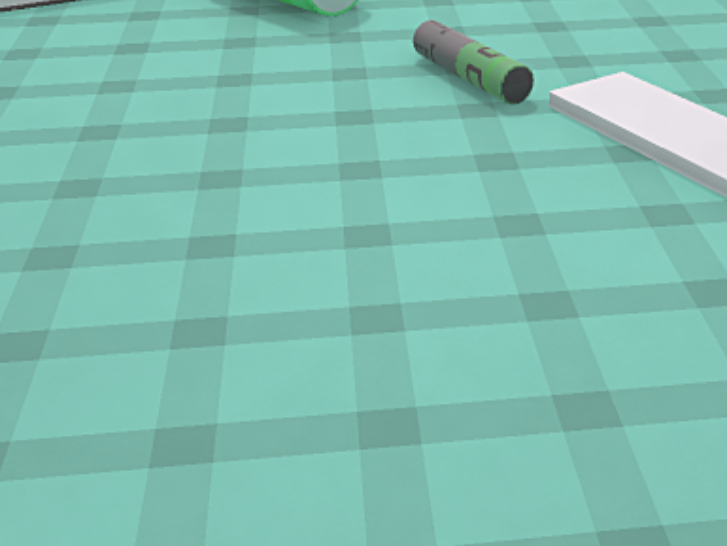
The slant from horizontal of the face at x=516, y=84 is 90°.
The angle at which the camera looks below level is 30°.
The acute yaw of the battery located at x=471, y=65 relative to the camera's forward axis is 26°.
